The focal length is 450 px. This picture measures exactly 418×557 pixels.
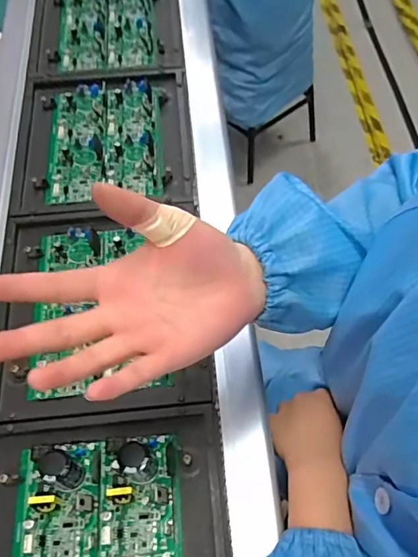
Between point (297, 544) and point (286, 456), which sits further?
point (286, 456)

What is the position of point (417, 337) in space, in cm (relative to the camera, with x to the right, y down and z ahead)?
(12.4, 3.7, 25.9)

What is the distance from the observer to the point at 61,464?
0.373 m

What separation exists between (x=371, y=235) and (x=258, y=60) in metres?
1.258

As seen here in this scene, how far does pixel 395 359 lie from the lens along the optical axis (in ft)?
0.906

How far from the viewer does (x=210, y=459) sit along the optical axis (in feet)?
1.312

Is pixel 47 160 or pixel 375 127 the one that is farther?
pixel 375 127

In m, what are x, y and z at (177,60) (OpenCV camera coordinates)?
(-0.044, -0.310, 0.784)

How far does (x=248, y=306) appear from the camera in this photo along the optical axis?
1.059 ft

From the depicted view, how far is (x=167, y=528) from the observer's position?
0.368 m

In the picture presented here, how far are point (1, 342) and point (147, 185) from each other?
0.422 metres

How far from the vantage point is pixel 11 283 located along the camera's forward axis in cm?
26.5

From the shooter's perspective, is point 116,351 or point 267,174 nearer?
point 116,351

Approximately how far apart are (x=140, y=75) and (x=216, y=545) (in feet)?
2.202

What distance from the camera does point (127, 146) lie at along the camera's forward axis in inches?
27.01

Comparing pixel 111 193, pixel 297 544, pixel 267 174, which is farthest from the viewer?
pixel 267 174

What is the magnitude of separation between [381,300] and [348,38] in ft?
7.631

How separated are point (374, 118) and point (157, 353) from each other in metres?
1.882

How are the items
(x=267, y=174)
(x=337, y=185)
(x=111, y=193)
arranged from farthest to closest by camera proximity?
(x=337, y=185) > (x=267, y=174) > (x=111, y=193)

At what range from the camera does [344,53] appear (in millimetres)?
2212

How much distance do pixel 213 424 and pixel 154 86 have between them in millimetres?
534

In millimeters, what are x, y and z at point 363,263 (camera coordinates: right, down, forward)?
(120, -7, 353)

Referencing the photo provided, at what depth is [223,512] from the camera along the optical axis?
1.221ft
